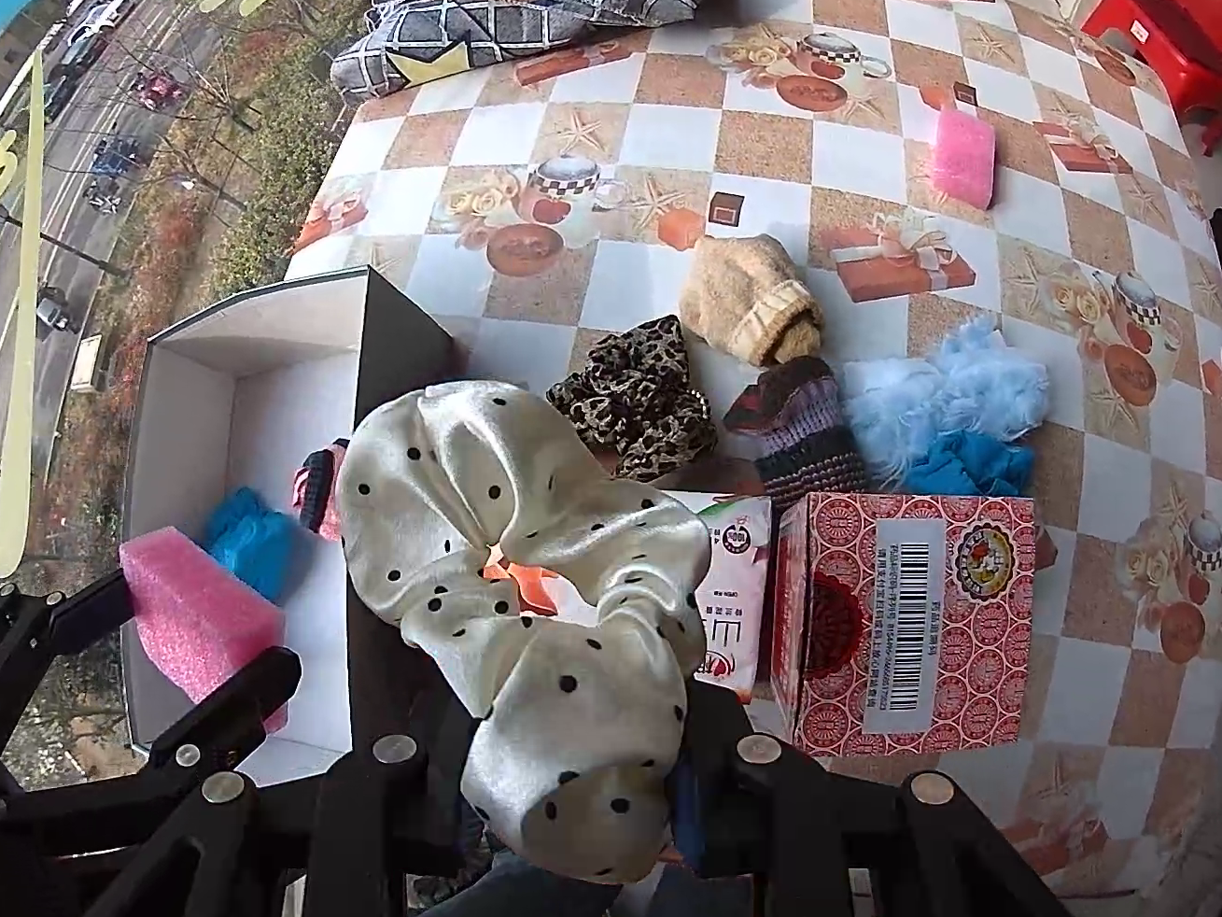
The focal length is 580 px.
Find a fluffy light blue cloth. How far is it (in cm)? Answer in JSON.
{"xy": [984, 387], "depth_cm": 24.0}
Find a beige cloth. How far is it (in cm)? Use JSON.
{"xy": [746, 298], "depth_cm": 27.4}
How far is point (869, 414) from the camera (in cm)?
26.0
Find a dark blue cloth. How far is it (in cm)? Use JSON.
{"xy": [958, 466], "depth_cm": 21.8}
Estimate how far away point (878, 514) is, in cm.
14.6
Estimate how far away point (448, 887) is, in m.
0.589
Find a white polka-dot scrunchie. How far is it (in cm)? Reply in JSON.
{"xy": [450, 471], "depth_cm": 10.7}
